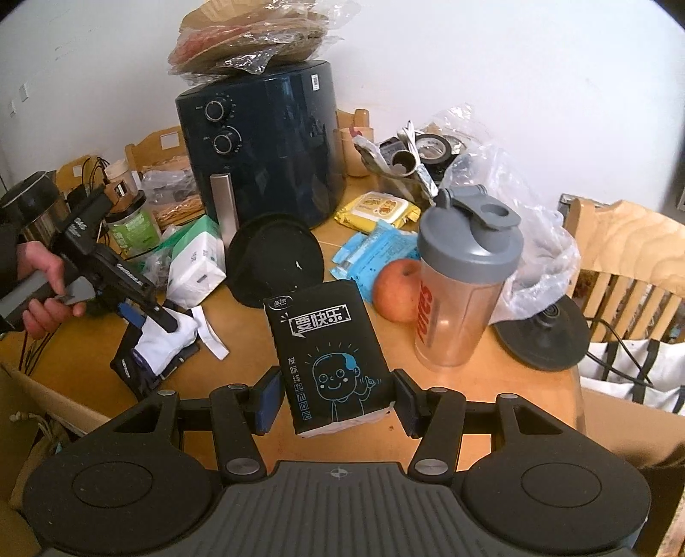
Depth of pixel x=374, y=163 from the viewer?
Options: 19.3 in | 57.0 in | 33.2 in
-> 19.3 in
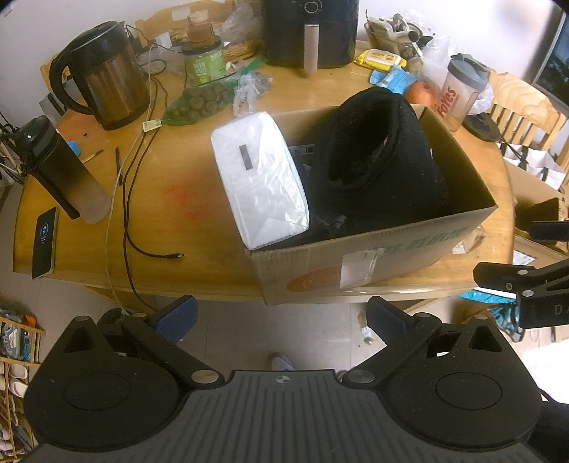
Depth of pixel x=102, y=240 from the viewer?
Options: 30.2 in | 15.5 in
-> 15.5 in
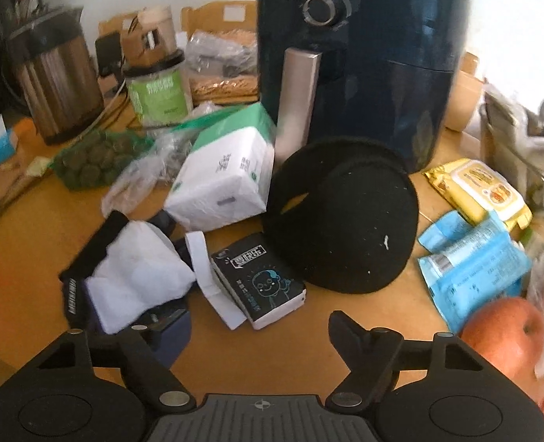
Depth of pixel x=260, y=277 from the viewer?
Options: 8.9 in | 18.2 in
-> 8.9 in
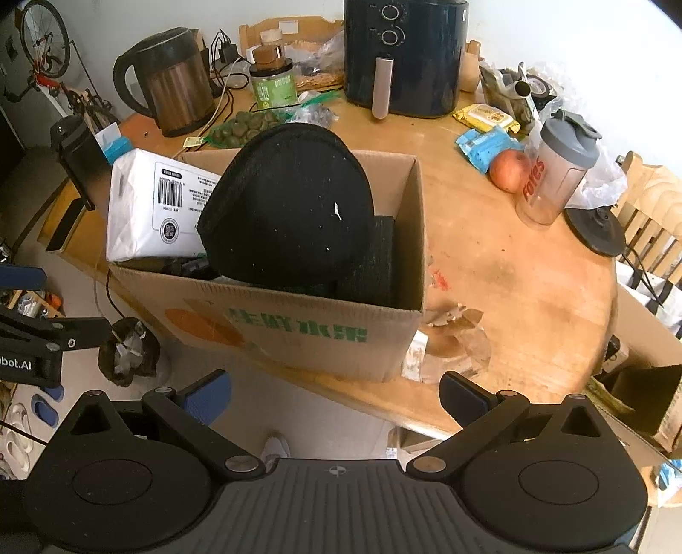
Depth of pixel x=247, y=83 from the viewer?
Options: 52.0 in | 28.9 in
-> 28.9 in
